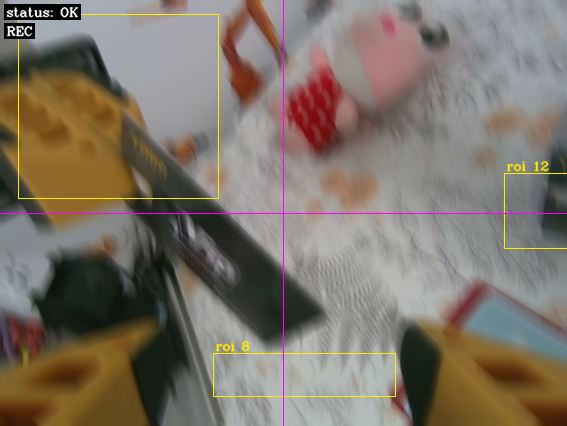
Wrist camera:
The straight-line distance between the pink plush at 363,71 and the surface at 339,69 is 1.3 inches.
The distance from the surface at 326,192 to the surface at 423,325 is 12.5 inches.
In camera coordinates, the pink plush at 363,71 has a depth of 13.8 inches.
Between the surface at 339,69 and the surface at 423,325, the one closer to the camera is the surface at 423,325.
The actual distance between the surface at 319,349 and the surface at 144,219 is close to 8.8 inches.
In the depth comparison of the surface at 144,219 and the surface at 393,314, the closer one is the surface at 144,219.
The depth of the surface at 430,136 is 13.4 inches.
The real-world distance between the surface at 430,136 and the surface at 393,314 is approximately 6.9 inches.
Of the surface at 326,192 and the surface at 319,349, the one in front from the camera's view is the surface at 319,349.
